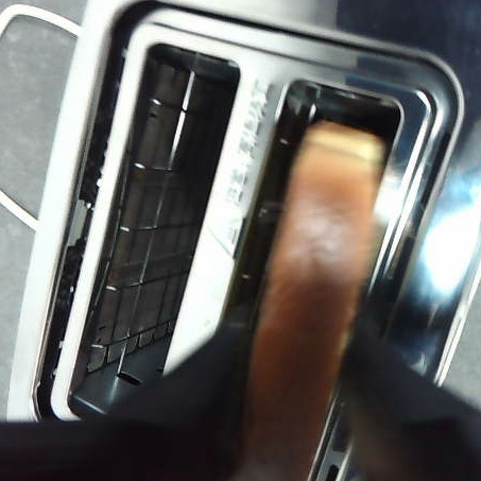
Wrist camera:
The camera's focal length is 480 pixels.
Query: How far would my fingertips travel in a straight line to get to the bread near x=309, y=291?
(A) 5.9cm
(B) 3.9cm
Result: B
